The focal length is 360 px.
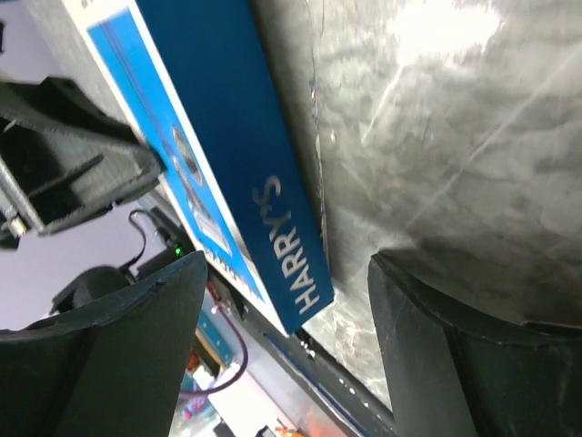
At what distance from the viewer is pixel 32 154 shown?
0.213 meters

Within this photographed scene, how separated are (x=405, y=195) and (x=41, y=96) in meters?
0.251

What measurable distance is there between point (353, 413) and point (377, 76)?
11.61 inches

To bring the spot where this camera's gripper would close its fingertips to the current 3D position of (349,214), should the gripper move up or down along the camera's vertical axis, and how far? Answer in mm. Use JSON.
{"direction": "up", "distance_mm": 19}

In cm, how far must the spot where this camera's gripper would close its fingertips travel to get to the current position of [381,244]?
4.0

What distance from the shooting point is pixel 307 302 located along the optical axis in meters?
0.184

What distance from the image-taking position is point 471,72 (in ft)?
0.259

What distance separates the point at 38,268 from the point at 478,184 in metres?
0.733

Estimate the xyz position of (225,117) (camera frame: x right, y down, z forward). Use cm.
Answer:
(-2.6, -3.5, 12.8)

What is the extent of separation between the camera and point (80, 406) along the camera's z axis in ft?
0.221

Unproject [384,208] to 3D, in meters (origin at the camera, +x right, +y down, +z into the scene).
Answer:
(0.031, -0.003, 0.128)

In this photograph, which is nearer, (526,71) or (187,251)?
(526,71)

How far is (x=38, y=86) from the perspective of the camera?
9.44 inches

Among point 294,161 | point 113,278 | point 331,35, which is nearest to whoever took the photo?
point 331,35

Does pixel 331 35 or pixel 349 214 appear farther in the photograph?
pixel 349 214

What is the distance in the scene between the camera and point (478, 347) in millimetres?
57

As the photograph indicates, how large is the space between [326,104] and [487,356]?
0.300ft

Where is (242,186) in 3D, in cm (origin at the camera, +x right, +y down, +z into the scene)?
(-2.2, -1.2, 14.2)

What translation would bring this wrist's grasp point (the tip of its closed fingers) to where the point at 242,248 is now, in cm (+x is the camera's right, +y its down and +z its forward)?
(-1.9, -0.4, 1.1)

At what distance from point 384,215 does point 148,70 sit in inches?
3.90

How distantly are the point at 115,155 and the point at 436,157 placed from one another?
179 millimetres

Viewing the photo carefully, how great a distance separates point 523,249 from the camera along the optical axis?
3.69 inches

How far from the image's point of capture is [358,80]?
105 millimetres

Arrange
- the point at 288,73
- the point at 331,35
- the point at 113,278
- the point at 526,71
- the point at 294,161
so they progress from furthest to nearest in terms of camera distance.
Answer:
the point at 113,278, the point at 294,161, the point at 288,73, the point at 331,35, the point at 526,71

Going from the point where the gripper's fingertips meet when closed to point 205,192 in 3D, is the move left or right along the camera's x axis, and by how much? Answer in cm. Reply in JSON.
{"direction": "left", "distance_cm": 3.5}

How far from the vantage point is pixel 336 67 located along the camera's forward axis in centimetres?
10.8

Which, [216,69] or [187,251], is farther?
[187,251]
